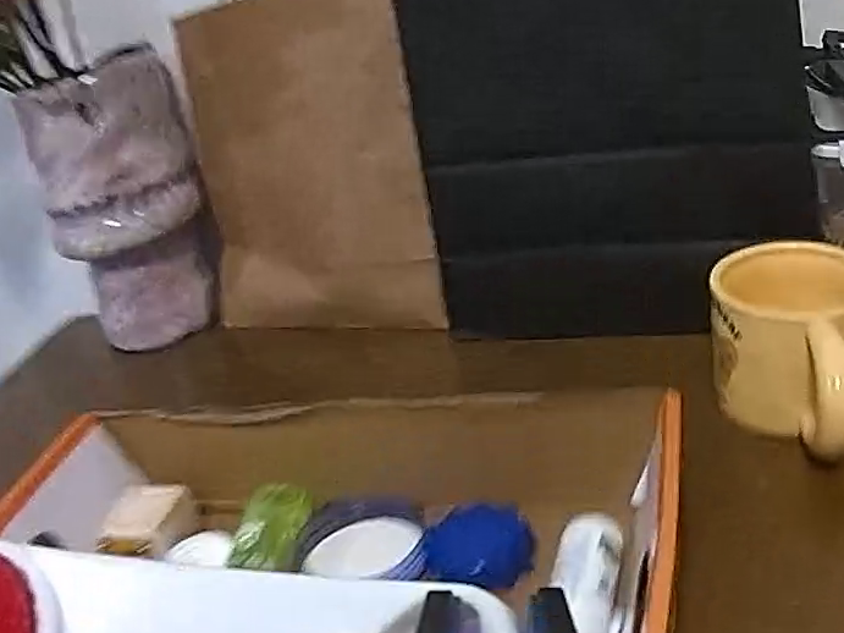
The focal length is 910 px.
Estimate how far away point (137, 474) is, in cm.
50.5
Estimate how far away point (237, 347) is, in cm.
70.8
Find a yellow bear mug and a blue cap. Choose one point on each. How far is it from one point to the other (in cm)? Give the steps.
Yellow bear mug: pixel (794, 317), depth ≈ 44.3 cm
Blue cap: pixel (483, 543), depth ≈ 42.4 cm
Offset in the image plane ≈ 19.2 cm
Depth offset = 44.3 - 42.4 = 1.9 cm
Straight-line distance = sqrt(offset in the image plane^2 + depth offset^2) = sqrt(19.2^2 + 1.9^2) = 19.3 cm
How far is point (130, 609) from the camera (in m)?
0.166
